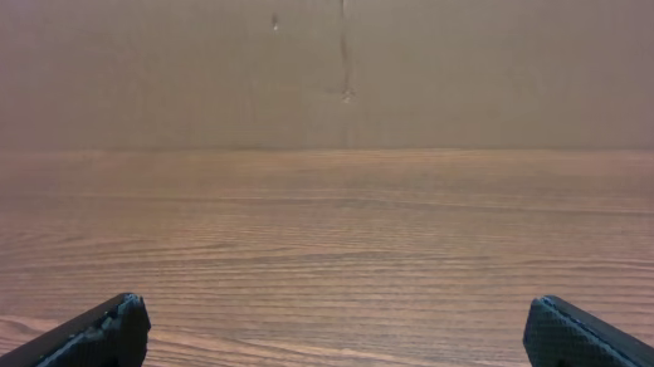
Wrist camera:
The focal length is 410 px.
Is the point at (77,250) or the point at (302,278) the nearer one? point at (302,278)
Is the point at (48,151) or the point at (354,145) the nearer one? point at (354,145)
Is the point at (653,338) or the point at (652,175) the nearer one? point at (653,338)
Is the point at (180,302) out past 800 millimetres from the camera? No
Measure how far the point at (653,338) and the point at (354,145) are from each other. Measure in millimeters. Just the number. 438
